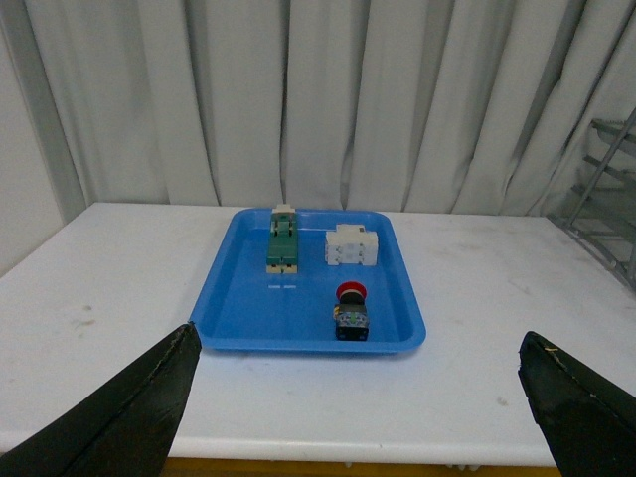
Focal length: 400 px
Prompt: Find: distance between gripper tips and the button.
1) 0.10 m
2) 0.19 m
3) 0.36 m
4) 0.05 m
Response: 3

